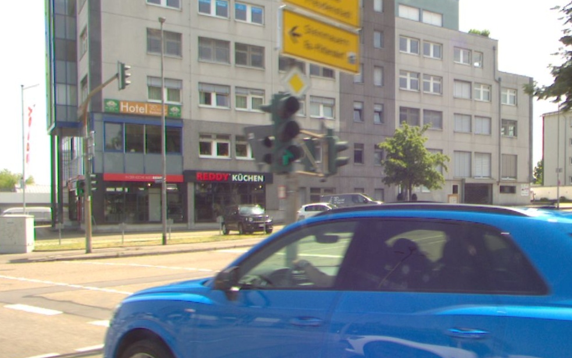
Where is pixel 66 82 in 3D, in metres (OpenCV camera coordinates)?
(-15.15, -6.44, 44.35)

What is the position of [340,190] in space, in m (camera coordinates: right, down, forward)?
(4.51, 0.87, 46.38)

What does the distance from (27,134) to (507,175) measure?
4259cm

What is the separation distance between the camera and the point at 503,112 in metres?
54.6

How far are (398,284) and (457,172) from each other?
51.4 meters

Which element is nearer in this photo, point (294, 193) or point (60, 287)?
point (60, 287)

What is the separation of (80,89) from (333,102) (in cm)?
1830

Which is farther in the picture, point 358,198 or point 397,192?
point 397,192

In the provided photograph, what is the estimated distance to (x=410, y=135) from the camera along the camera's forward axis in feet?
140

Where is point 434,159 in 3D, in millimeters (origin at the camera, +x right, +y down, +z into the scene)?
(11088, -1479, 41408)

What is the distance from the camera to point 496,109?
178 ft

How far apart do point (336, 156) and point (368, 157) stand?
37832 mm

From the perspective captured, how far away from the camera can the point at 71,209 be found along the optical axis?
49.9 m

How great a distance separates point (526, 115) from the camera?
55.9 meters

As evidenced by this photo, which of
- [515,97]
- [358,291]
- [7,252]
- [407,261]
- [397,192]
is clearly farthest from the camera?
[515,97]

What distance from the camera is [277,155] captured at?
8.84 metres

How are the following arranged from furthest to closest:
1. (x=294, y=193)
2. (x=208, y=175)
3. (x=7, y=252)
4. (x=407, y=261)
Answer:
(x=294, y=193), (x=208, y=175), (x=7, y=252), (x=407, y=261)

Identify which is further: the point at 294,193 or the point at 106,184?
the point at 294,193

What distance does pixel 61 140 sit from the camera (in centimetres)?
4428

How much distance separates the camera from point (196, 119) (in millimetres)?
41709

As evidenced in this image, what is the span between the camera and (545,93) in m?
21.0

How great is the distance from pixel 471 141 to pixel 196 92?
26.0 meters

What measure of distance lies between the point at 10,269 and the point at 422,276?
18.1m
